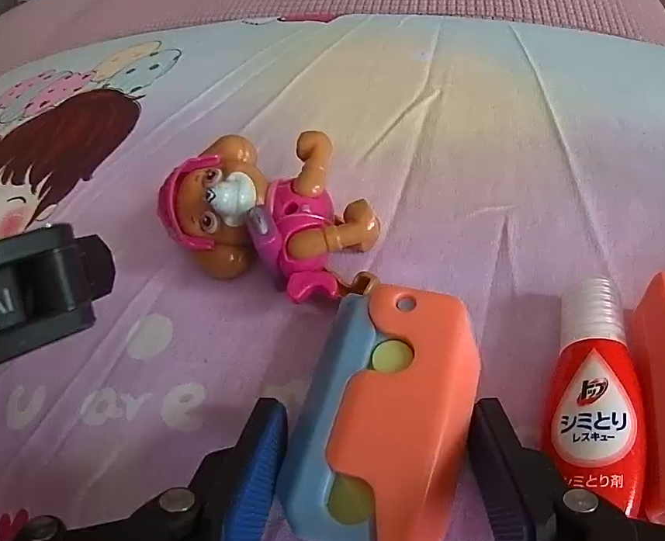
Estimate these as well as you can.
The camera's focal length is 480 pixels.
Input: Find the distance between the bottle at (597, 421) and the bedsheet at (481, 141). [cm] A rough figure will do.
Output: 13
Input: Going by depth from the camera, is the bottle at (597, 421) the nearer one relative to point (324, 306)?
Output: Yep.
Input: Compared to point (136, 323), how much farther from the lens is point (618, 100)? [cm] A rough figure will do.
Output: 3
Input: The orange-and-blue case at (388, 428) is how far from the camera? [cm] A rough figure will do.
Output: 10
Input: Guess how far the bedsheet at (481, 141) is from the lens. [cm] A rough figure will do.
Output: 18
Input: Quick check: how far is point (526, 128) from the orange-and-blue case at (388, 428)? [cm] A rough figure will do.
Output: 15
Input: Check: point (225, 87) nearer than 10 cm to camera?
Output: Nope.
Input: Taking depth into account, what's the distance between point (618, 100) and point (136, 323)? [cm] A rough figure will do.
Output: 23
